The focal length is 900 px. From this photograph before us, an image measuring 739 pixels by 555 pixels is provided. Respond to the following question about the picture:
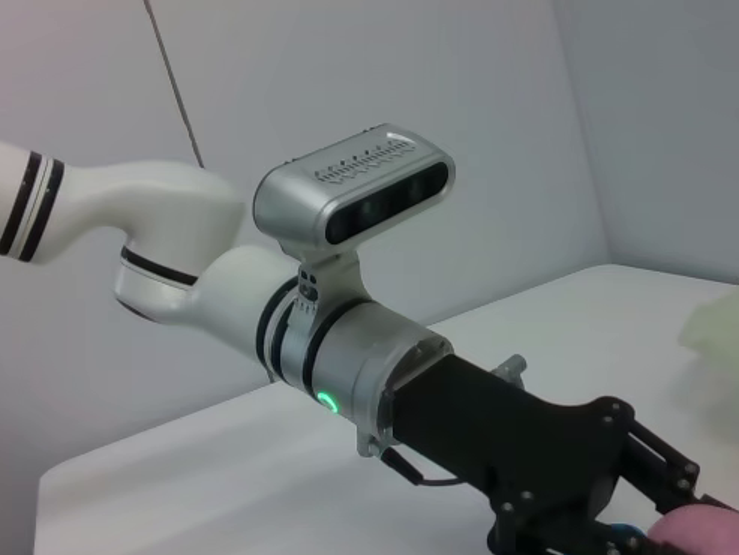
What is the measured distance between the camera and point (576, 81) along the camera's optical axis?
939 mm

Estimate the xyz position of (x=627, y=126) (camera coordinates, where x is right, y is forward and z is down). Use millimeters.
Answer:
(252, 880, -147)

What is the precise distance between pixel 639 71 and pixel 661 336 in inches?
10.29

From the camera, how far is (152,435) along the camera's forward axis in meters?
0.830

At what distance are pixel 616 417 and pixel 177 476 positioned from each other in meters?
0.436

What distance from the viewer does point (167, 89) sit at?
2.723ft

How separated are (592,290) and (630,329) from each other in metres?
0.146

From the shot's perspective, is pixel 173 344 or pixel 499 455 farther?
pixel 173 344

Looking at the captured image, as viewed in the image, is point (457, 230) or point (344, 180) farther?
point (457, 230)

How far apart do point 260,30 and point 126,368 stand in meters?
0.337

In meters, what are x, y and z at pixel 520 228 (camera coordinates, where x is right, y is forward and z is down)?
(0.161, 0.959, -0.052)

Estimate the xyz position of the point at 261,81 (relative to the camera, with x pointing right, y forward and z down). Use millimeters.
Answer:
(-100, 852, -182)

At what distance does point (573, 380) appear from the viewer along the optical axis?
0.678 metres

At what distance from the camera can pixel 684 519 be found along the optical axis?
0.327m

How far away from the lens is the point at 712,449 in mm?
513

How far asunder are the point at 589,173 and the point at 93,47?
0.514m

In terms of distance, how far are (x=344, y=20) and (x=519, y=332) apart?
1.109ft

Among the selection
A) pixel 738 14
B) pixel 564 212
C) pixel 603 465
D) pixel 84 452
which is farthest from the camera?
pixel 564 212

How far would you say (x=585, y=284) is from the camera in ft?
3.016

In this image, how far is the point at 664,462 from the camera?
36.8 cm

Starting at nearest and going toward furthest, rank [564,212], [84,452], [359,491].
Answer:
[359,491] < [84,452] < [564,212]

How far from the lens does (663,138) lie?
0.828 meters
